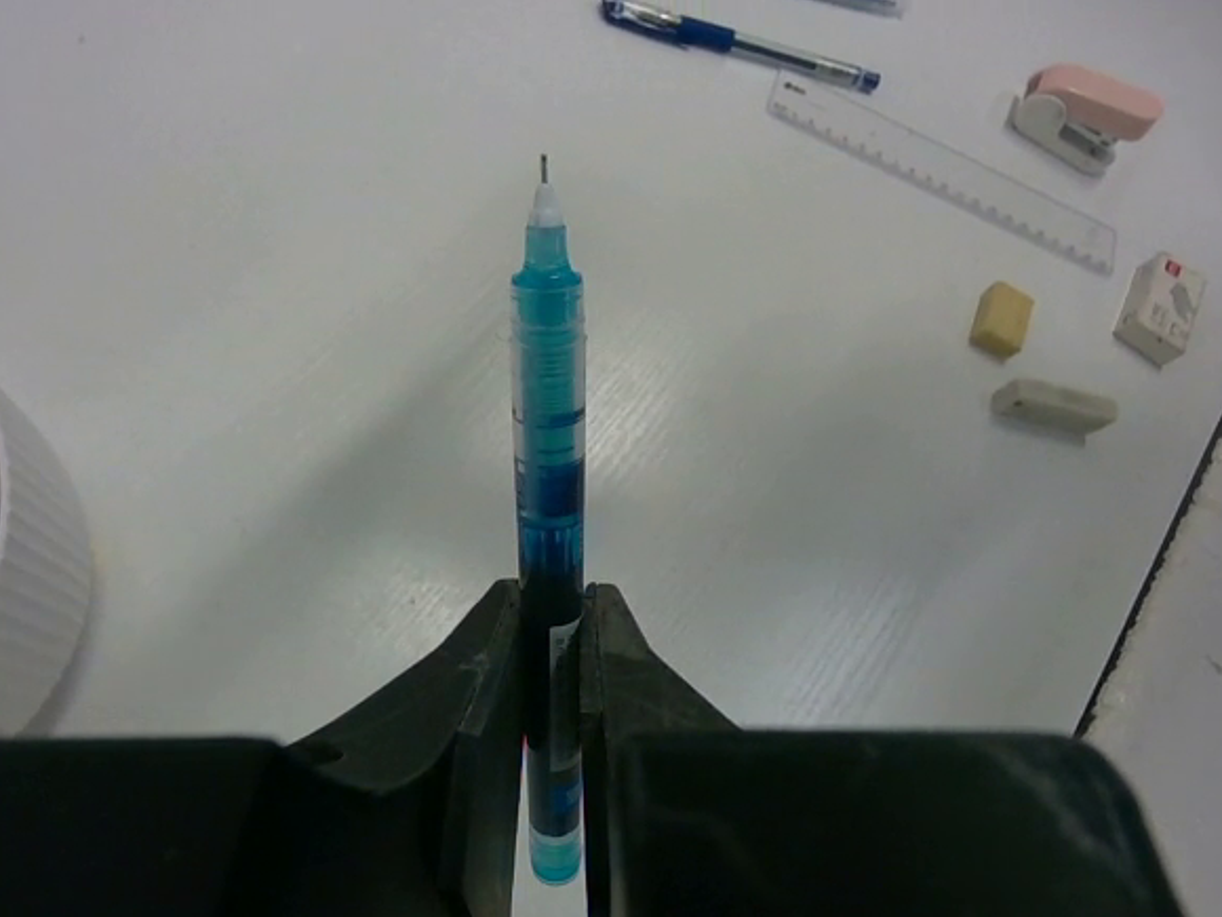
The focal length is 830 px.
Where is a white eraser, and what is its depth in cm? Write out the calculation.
Location: (1166, 289)
Edges: (1128, 297), (1193, 321)
Apparent size = √((1193 - 1128)² + (321 - 297)²) = 69 px
Real size ≈ 3.4 cm
Distance = focal length · real size / apparent size = 830 · 3.4 / 69 = 40.9 cm
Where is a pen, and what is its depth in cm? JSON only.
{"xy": [685, 30], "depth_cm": 41.1}
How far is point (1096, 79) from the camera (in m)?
0.435
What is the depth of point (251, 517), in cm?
29.6
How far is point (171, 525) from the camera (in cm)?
28.9
